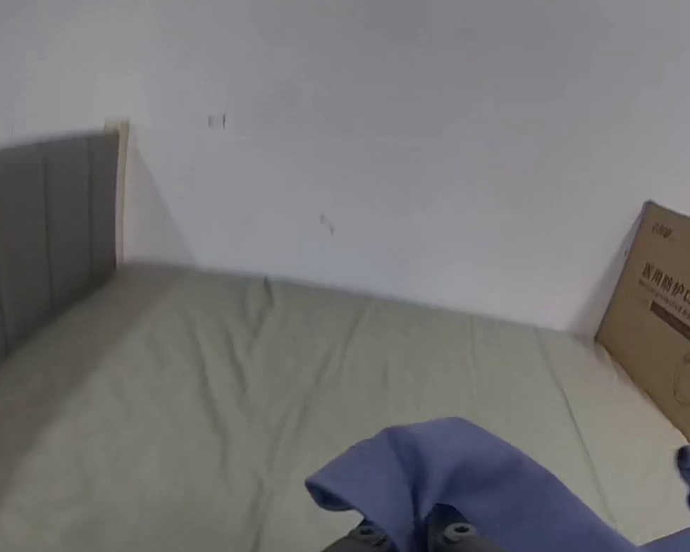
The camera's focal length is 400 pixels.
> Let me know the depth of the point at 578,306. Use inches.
44.7 inches
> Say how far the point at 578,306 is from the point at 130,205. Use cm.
138.5 centimeters
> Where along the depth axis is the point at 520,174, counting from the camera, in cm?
101.5 centimeters
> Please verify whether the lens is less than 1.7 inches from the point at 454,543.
no
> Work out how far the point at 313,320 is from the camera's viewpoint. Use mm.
898 millimeters
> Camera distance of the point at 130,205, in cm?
104.2 centimeters
